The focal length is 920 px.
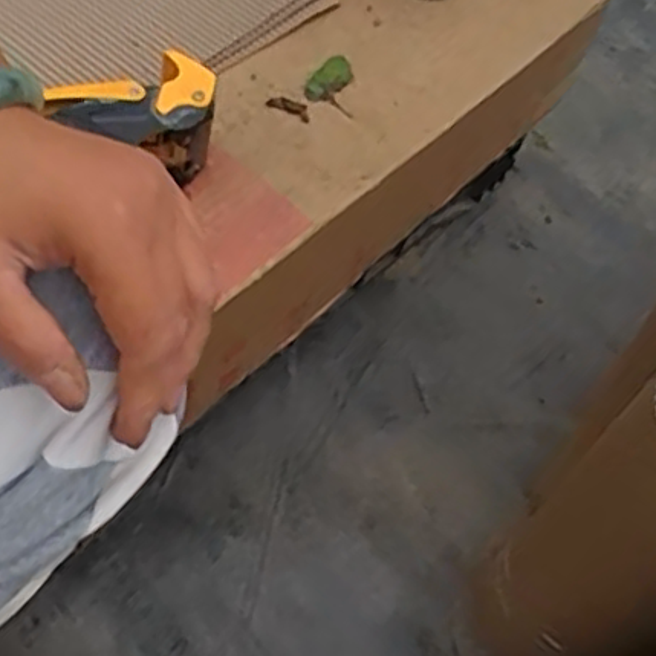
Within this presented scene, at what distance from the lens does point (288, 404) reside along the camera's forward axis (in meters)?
0.76

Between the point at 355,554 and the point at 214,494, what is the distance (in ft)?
0.36

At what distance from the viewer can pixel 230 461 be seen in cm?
71.5

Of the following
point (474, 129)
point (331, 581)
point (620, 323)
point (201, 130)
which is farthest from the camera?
point (620, 323)

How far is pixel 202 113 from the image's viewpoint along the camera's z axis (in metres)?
0.51

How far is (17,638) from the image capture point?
0.62m

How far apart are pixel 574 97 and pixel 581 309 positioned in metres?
0.30

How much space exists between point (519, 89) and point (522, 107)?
0.061ft

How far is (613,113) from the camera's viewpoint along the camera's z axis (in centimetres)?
104.5

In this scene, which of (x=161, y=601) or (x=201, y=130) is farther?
(x=161, y=601)

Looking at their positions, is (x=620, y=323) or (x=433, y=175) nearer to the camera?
(x=433, y=175)

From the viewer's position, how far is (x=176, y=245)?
291mm

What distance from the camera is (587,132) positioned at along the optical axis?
3.342 feet

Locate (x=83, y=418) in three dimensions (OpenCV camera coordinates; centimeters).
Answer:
(-8.0, 2.9, 29.9)

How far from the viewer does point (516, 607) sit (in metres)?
0.62

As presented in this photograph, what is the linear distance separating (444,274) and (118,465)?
0.57 metres

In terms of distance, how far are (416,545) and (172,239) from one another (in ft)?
1.52

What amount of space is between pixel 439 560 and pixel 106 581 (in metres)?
0.23

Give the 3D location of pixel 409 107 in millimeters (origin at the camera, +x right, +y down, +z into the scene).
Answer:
(56, -152, 631)

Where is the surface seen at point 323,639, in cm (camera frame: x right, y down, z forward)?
(-0.5, 20.8, 65.4)

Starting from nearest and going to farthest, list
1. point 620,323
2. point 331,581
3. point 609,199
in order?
point 331,581, point 620,323, point 609,199

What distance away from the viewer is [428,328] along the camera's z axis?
817mm
